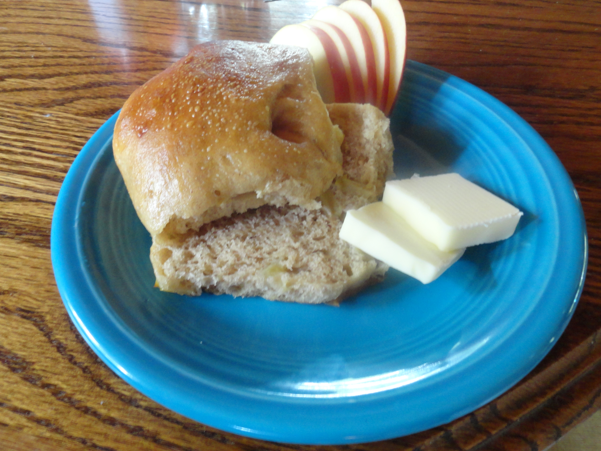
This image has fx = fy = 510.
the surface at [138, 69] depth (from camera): 283 millimeters.
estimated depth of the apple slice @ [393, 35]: 222 millimeters.
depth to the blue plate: 166 millimeters.
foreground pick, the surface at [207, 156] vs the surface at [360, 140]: The surface at [207, 156].
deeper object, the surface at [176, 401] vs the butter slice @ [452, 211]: The butter slice @ [452, 211].
